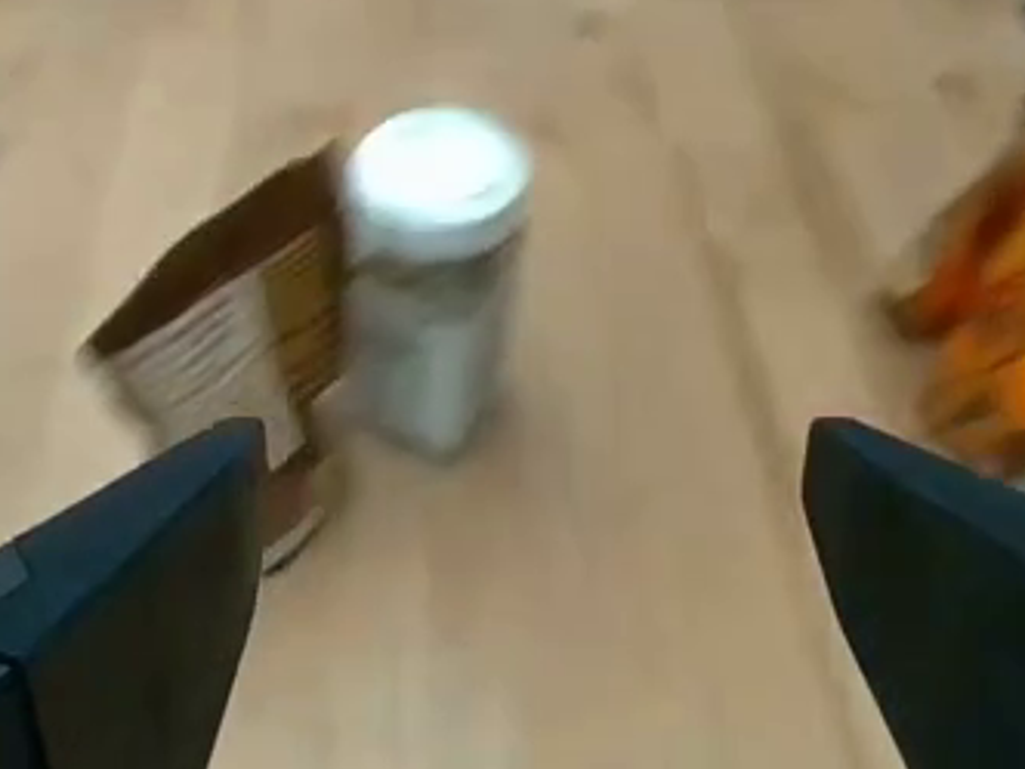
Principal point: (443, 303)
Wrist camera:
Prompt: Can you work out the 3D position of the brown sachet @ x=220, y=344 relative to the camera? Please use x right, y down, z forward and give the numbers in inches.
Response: [-2.1, 0.4, 9.2]

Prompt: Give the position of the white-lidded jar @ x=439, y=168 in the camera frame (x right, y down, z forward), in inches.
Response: [0.0, -1.4, 10.1]

